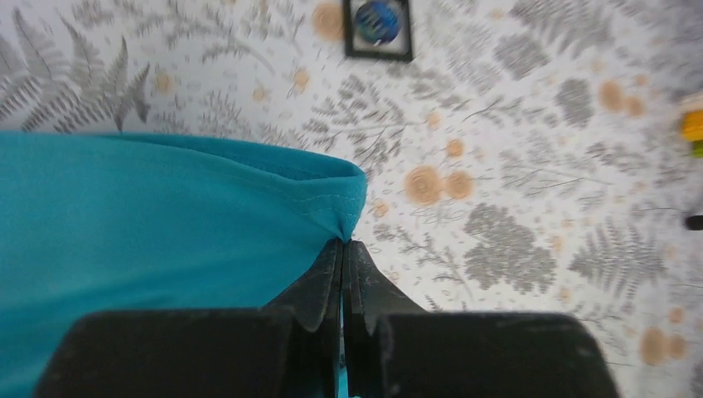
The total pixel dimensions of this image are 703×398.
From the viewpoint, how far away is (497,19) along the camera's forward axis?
15.62 inches

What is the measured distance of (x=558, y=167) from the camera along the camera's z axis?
40.9 cm

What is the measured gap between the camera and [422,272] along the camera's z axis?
0.353 metres

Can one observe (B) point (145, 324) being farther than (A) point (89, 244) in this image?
No

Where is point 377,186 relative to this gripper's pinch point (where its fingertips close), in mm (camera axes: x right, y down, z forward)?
(26, -35, 195)

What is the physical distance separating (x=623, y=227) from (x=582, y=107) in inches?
6.15

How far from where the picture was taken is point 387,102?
1.154 ft

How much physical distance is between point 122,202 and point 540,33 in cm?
45.9

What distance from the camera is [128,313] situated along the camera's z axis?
1.27 inches

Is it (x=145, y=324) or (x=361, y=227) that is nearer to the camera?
(x=145, y=324)

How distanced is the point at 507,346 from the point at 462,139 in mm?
366

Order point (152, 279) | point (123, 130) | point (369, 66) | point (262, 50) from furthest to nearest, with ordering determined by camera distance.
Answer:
point (369, 66) > point (262, 50) > point (123, 130) > point (152, 279)

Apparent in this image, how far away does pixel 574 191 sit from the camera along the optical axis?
41.4 centimetres

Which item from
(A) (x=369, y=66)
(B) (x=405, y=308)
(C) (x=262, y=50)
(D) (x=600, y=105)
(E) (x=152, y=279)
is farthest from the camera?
(D) (x=600, y=105)

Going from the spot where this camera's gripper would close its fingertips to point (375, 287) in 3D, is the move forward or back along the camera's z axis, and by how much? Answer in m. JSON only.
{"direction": "back", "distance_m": 0.059}

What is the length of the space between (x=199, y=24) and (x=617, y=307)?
543 millimetres

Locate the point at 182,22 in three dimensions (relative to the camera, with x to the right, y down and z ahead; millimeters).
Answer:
(-146, -154, 302)

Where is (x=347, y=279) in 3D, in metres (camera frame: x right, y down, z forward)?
(-0.002, 0.021, 0.098)

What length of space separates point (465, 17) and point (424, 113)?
122 millimetres

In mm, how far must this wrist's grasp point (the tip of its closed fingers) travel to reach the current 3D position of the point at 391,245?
201

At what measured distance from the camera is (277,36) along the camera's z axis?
0.324 meters

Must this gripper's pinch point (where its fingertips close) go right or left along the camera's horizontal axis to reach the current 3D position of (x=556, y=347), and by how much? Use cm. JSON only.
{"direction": "right", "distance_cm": 2.0}

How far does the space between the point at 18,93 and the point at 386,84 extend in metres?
0.300

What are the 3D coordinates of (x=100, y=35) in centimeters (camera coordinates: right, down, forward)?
(-20.3, -13.5, 28.4)

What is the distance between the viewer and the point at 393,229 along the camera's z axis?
0.346 metres

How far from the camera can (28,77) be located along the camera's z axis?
268 mm

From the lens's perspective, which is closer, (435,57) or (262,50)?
(262,50)
